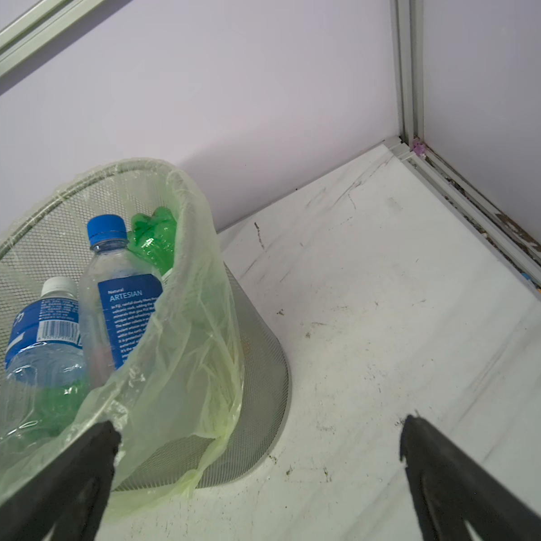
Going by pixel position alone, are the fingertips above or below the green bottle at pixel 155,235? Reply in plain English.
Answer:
In the image, the fingertips are below the green bottle at pixel 155,235.
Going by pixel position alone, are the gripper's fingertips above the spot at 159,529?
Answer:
Yes.
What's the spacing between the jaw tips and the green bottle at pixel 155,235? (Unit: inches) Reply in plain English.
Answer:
Distance from the fingertips to the green bottle at pixel 155,235: 9.7 in.
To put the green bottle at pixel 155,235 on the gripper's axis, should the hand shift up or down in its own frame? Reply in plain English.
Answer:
Shift down.
